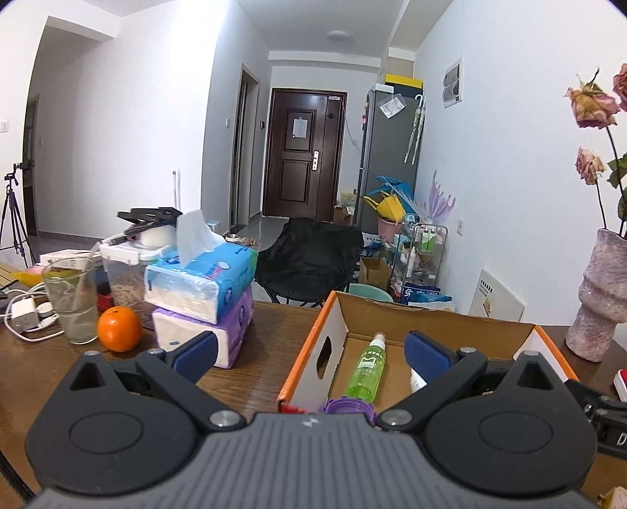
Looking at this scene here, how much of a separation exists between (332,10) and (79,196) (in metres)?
3.578

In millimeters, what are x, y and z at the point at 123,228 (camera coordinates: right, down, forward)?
(-2031, -350, 2664)

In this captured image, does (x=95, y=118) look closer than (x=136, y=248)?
No

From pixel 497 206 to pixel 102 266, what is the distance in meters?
1.573

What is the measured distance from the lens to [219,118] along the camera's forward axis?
2.623m

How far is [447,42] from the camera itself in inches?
70.03

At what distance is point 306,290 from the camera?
1.478m

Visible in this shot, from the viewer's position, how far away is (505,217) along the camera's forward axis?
3.875 ft

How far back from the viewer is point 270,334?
0.425 metres

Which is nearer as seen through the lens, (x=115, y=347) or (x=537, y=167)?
(x=115, y=347)

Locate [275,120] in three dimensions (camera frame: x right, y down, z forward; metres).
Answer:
(-0.610, -2.287, 4.356)

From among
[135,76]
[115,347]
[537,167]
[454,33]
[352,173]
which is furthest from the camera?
[352,173]

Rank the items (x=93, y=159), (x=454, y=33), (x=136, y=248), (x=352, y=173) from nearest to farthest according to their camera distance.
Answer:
1. (x=136, y=248)
2. (x=454, y=33)
3. (x=93, y=159)
4. (x=352, y=173)

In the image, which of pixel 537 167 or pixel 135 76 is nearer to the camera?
pixel 537 167

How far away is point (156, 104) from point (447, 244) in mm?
2825

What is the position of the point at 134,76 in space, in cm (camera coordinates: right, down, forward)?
(-181.1, -187.7, 212.3)

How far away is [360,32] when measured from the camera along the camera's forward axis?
2.818 m

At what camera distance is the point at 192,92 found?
7.216 feet

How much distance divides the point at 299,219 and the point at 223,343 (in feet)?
4.772

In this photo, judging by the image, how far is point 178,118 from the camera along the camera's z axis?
227.9cm

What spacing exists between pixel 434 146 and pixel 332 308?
2419mm

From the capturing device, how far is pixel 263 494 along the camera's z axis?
37 mm

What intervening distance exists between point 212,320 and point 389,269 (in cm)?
203.3
